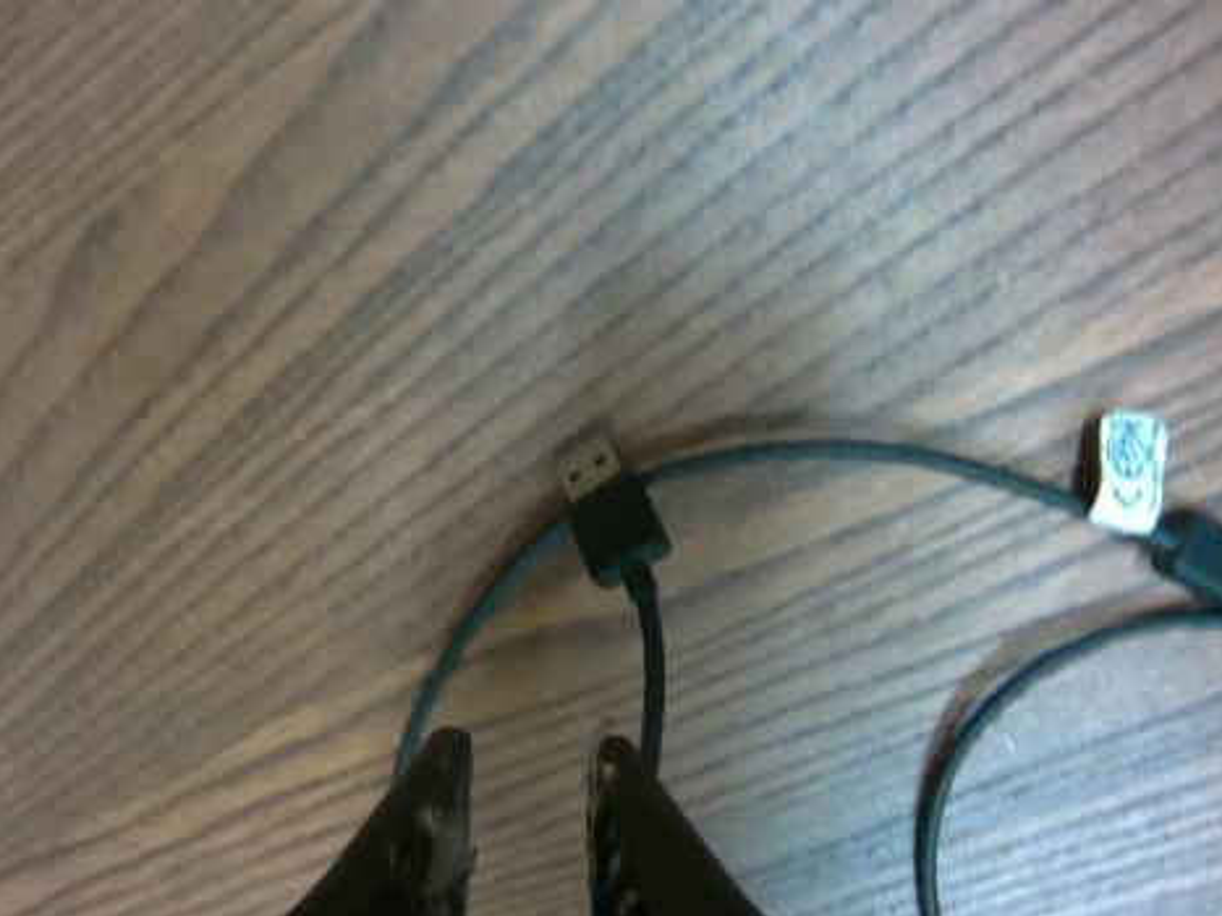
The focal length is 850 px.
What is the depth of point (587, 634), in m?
0.179
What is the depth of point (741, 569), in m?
0.170
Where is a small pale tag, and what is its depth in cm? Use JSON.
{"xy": [1126, 509], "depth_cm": 14.4}
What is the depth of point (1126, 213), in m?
0.146
